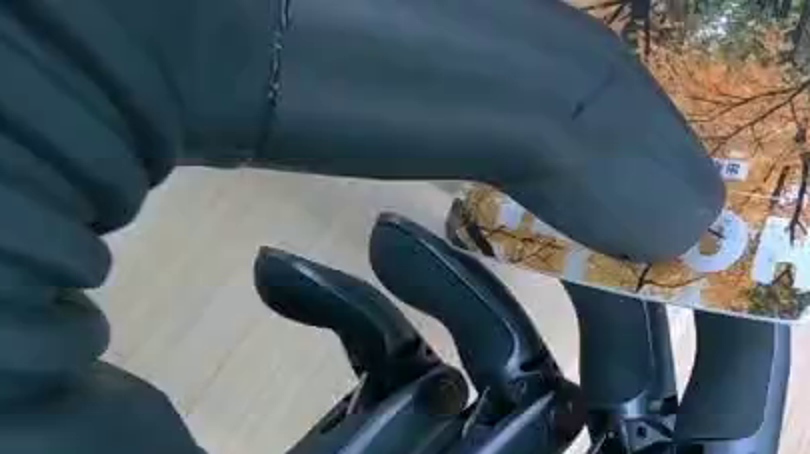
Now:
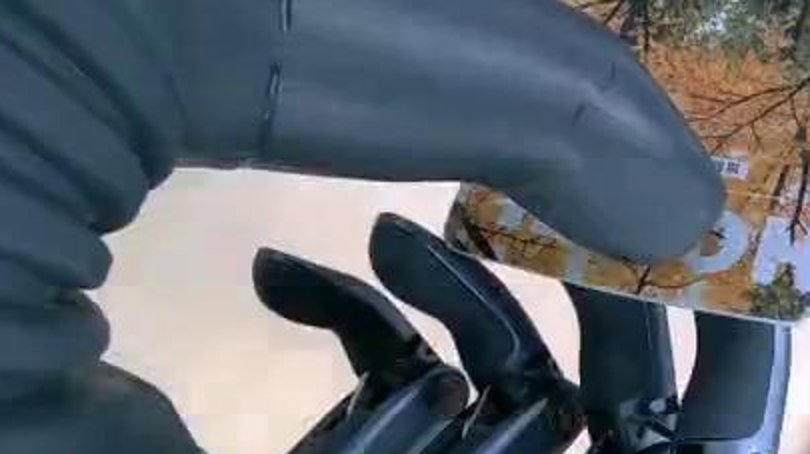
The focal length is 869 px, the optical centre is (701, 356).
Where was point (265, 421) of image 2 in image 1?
out of view
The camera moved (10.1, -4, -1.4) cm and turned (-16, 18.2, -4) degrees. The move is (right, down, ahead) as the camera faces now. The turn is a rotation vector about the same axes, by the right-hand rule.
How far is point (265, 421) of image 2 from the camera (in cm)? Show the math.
Match in image 1: out of view, so can't triangulate
Depth by eye ≈ 29.5 cm
